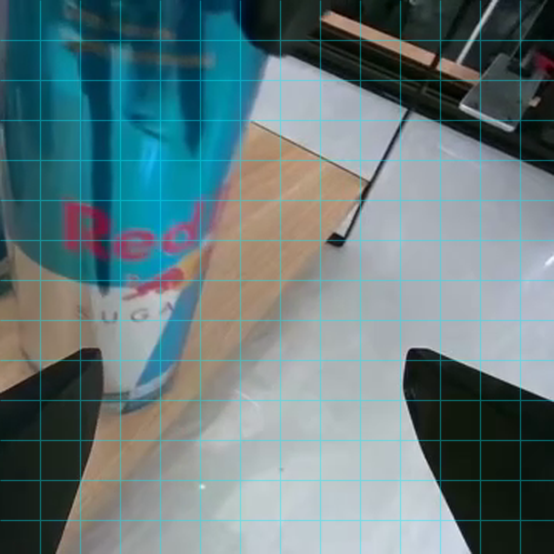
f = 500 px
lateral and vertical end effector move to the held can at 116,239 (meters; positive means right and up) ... (-0.028, +0.028)
